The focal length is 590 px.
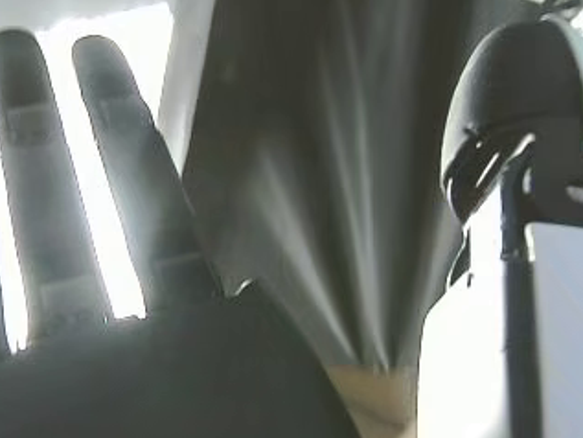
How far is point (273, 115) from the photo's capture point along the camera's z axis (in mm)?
696

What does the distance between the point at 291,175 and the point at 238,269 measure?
0.15 metres

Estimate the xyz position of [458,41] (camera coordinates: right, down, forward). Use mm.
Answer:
(175, -187, 658)

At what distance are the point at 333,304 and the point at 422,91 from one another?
304mm

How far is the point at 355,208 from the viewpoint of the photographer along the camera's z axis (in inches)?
31.97

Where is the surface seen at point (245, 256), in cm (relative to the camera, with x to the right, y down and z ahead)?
(-6.1, 5.0, 77.5)

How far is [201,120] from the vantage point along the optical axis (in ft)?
2.09

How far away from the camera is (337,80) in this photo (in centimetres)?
70.6

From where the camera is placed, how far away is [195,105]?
2.033 feet

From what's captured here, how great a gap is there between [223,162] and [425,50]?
25.3 centimetres

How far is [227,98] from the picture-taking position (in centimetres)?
65.1

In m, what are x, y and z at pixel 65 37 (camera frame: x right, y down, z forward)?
(-0.166, -0.134, 0.418)

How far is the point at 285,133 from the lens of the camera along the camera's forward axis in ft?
2.34

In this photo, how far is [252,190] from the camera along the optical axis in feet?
2.40

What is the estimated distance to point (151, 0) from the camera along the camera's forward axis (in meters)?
0.48
